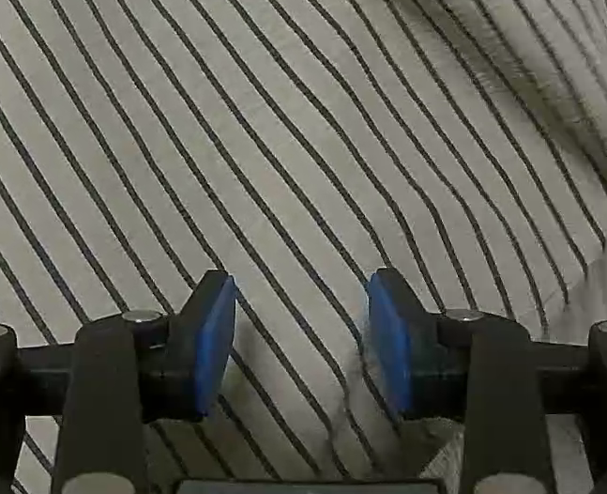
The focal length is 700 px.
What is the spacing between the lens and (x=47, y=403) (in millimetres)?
95

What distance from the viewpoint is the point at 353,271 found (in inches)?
7.93

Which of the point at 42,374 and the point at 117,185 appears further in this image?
the point at 117,185

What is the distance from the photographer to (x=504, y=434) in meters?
0.074

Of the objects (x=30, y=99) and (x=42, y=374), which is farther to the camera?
(x=30, y=99)

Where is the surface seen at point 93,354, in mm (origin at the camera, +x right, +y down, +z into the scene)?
(-28, 15, 91)

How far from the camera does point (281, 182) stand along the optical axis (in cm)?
20.2

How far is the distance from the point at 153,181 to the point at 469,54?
0.365 feet

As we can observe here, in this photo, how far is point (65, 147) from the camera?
18.9cm

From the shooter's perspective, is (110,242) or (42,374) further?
(110,242)

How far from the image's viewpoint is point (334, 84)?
21.0cm

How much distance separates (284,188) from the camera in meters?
0.202

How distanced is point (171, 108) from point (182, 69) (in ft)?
0.043

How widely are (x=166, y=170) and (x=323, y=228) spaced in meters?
0.048

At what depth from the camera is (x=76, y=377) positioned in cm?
8.5

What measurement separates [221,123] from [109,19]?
4.8 centimetres

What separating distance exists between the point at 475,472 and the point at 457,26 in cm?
18.0

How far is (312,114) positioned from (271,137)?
0.048 feet

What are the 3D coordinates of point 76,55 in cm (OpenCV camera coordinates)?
(-6.8, -5.5, 19.4)

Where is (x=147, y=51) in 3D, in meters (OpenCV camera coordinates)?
(-0.048, -0.058, 0.201)

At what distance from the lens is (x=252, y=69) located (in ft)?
0.677
